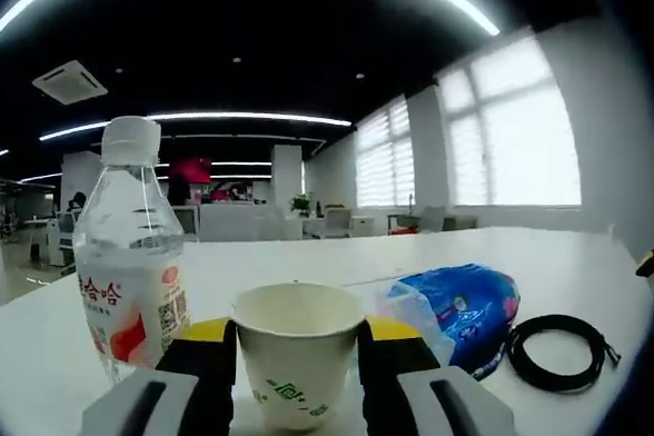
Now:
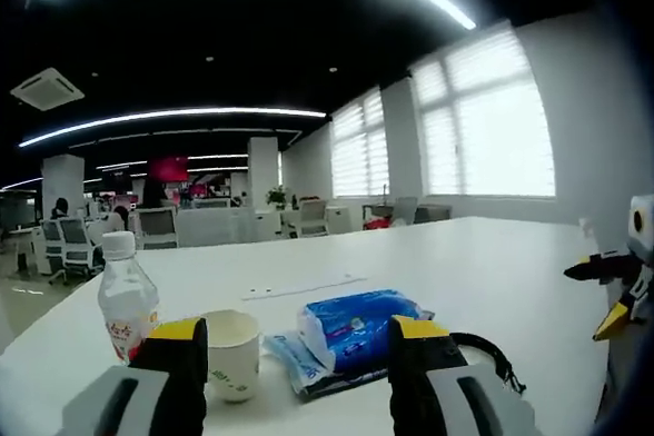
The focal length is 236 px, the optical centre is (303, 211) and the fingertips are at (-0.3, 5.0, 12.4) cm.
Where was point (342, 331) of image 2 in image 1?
[448, 312]
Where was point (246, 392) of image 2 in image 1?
[321, 416]
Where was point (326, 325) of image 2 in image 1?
[433, 303]
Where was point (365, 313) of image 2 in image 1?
[470, 288]
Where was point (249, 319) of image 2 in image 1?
[338, 296]
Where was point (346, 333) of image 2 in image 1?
[452, 315]
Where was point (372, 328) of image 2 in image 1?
[480, 307]
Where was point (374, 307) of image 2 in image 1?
[479, 281]
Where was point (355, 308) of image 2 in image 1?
[459, 282]
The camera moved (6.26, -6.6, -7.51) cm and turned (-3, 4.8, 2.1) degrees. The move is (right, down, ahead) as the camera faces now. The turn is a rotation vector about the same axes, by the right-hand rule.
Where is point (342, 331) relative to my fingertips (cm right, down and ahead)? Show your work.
Same point in image 1: (448, 312)
Lens distortion: too large to triangulate
Depth ≈ 23.5 cm
Right of the camera ≈ 4.3 cm
Down from the camera ≈ 13.3 cm
Offset = (right, down, depth) − fingertips = (4.3, 13.3, 23.5) − (-0.3, 5.0, 12.4) = (4.6, 8.3, 11.1) cm
Is that point where the fingertips would close? no
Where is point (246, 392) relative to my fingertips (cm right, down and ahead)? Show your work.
Same point in image 1: (321, 416)
Lens distortion: too large to triangulate
Depth ≈ 17.8 cm
Right of the camera ≈ -5.7 cm
Down from the camera ≈ 18.0 cm
Offset = (right, down, depth) − fingertips = (-5.7, 18.0, 17.8) − (-0.3, 5.0, 12.4) = (-5.4, 13.0, 5.4) cm
Is that point where the fingertips would close? no
